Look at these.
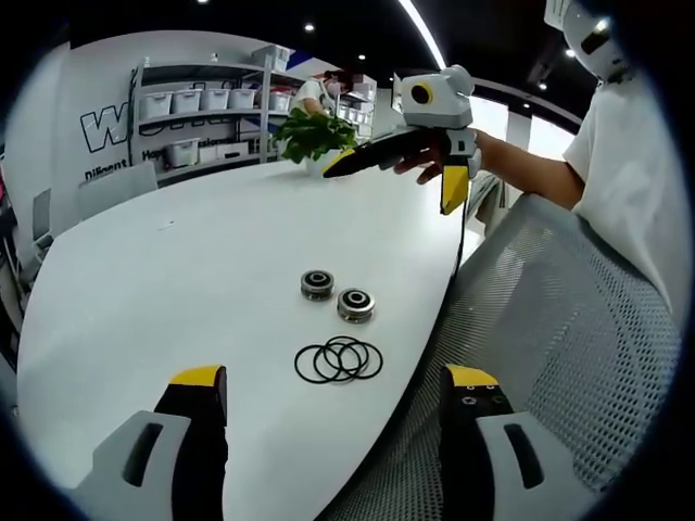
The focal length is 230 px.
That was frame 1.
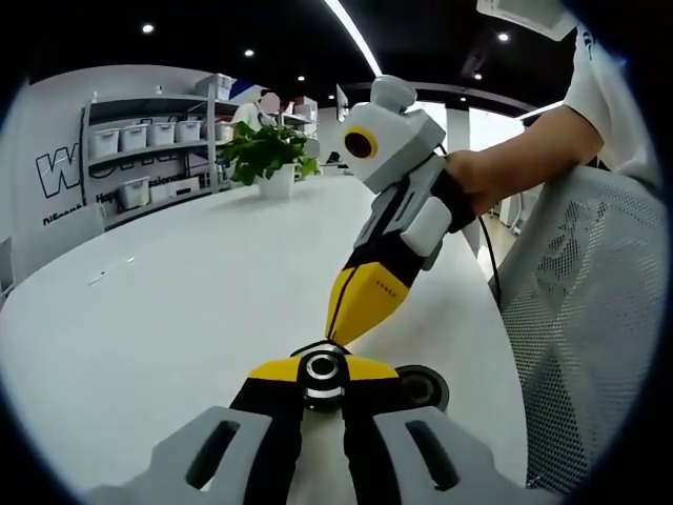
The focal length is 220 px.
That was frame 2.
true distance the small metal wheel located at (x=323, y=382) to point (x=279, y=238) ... 30.3 centimeters
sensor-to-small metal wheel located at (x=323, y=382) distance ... 11.3 centimeters
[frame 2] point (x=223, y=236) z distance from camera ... 40.7 centimeters
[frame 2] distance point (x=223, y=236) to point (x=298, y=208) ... 25.1 centimeters
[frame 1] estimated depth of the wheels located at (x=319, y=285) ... 27.5 centimeters
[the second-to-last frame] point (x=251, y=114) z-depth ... 212.5 centimeters
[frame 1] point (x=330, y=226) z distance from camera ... 47.5 centimeters
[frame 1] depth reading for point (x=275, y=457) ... 11.9 centimeters
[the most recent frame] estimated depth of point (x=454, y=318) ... 18.0 centimeters
